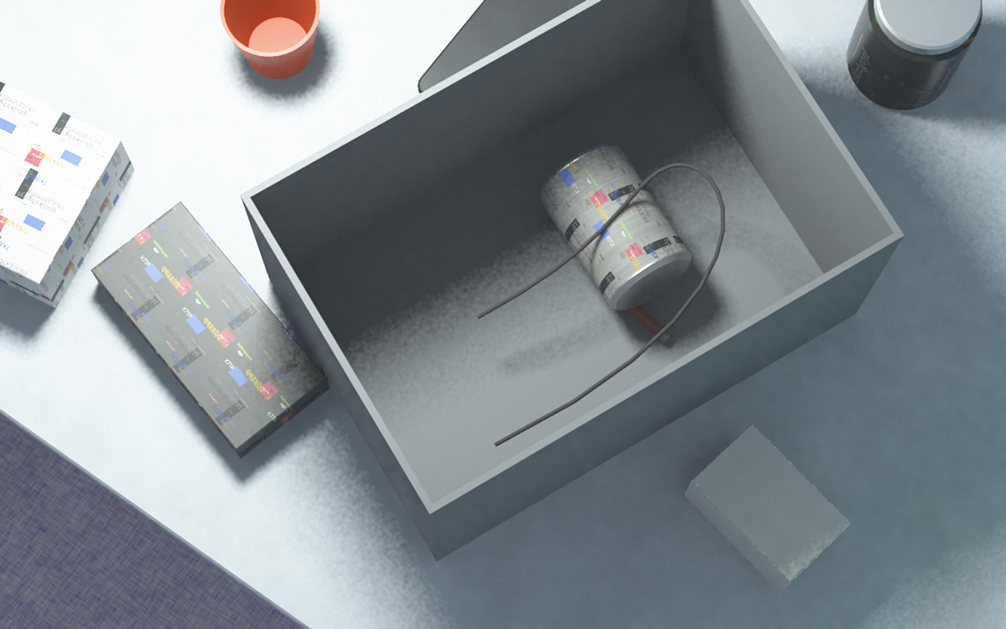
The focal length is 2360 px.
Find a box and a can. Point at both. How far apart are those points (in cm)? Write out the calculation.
Box: pixel (211, 329), depth ≈ 179.5 cm
Can: pixel (629, 241), depth ≈ 176.7 cm
Difference across the image ≈ 32.4 cm
Depth difference = 179.5 - 176.7 = 2.8 cm
Total distance = √(difference across the image² + depth difference²) = √(32.4² + 2.8²) = 32.5 cm
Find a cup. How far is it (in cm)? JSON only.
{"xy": [273, 33], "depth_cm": 189.0}
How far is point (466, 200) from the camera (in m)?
1.858
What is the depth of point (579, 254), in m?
1.796
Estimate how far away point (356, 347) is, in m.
1.828
